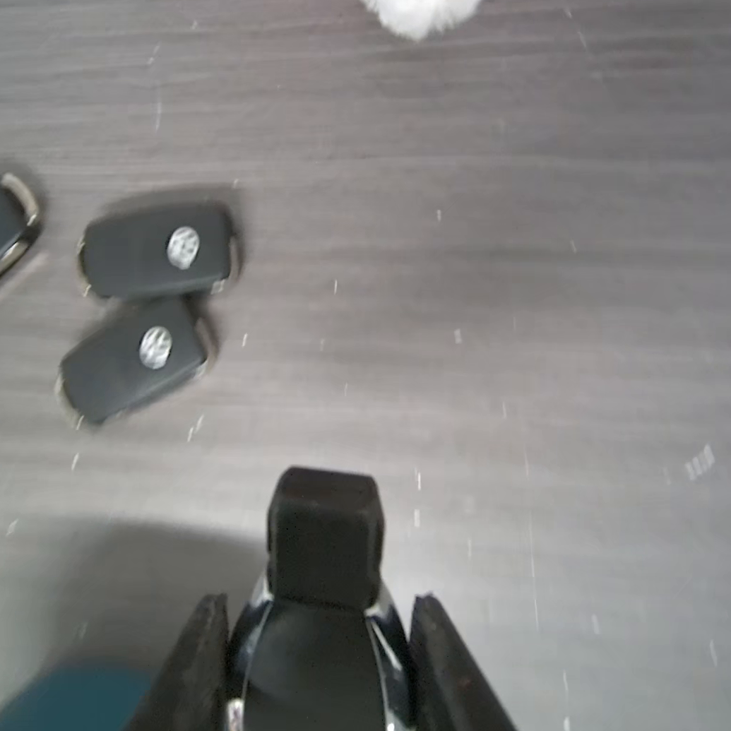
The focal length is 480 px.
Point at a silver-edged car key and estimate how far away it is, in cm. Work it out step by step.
Position in the image: (167, 249)
Edge pixels: (77, 261), (237, 244)
Size in the image = sqrt((237 - 77)^2 + (261 - 244)^2) = 161 px
Real size: about 7.0 cm
Depth = focal length * real size / size in the image = 480 * 7.0 / 161 = 20.9 cm
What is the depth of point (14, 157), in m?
0.22
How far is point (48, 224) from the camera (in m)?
0.22
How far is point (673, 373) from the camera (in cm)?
18.6
